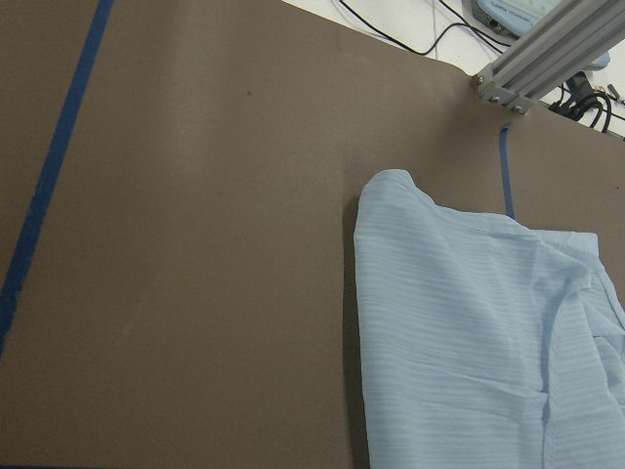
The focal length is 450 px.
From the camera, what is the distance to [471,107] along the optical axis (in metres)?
0.488

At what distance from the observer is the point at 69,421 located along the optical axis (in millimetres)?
251

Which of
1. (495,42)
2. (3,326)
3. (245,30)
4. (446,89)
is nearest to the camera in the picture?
(3,326)

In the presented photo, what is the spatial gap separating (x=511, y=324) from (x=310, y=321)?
0.195 m

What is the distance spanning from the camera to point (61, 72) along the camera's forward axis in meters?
0.318

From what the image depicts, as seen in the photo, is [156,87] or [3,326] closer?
[3,326]

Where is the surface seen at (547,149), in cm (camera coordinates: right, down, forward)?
(26.8, -10.1, 51.9)

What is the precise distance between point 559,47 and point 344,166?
239mm

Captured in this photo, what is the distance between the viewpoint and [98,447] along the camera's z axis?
0.828ft

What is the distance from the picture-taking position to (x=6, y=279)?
10.32 inches

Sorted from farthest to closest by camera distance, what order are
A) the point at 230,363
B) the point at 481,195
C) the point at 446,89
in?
the point at 446,89
the point at 481,195
the point at 230,363

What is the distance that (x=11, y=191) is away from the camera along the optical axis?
0.279 metres

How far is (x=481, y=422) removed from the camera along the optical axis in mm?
355

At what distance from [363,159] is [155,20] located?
0.206m

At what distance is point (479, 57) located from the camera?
2.330 feet

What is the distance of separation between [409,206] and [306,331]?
15.2cm

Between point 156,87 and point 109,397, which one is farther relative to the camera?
point 156,87

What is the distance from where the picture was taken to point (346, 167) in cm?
39.3

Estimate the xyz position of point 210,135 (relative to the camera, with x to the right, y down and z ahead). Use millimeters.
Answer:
(-79, -78, 349)

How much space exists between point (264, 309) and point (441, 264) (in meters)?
0.169

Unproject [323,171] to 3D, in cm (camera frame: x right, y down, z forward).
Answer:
(0.9, -5.5, 38.1)

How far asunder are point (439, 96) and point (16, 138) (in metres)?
0.381

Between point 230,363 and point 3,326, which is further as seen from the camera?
point 230,363
